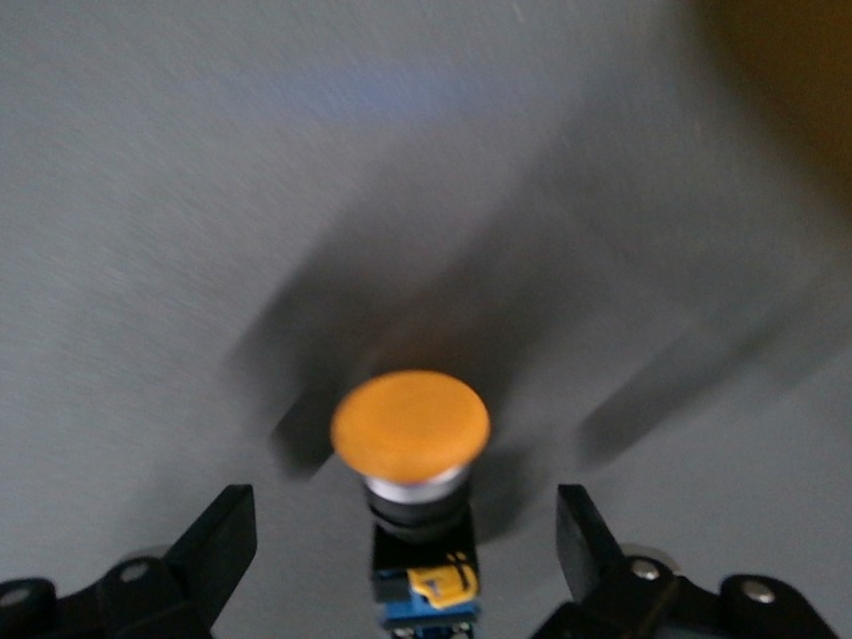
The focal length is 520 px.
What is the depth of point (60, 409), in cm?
14.0
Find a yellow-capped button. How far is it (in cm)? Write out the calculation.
Pixel: (406, 426)
Endpoints: (332, 426), (489, 426)
Size in pixels = 489 − 332 = 157 px
Physical size ≈ 3.9 cm
Distance = focal length × physical size ÷ size in pixels = 520 × 3.9 ÷ 157 = 12.9 cm
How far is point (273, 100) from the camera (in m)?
0.110
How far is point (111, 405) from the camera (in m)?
0.141
